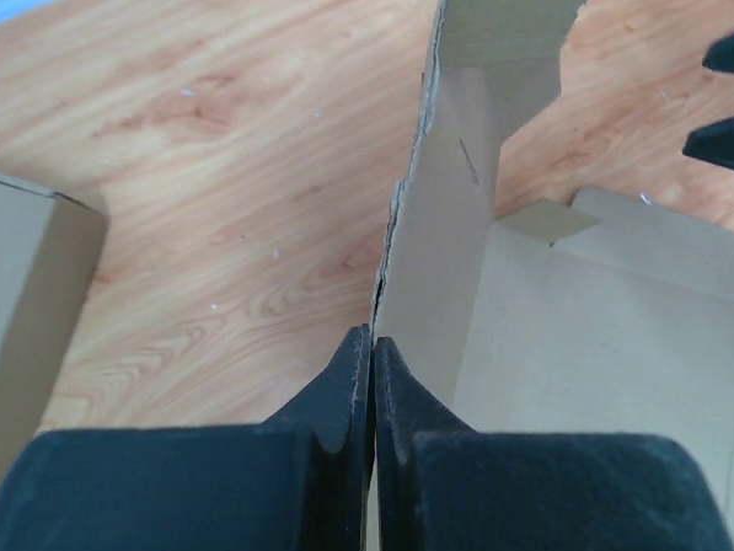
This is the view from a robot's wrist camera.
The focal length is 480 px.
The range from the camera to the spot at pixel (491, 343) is 38 cm.
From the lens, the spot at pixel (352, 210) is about 40 cm away.
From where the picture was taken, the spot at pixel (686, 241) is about 40 cm away.
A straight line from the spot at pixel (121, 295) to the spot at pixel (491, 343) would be 30 cm long.
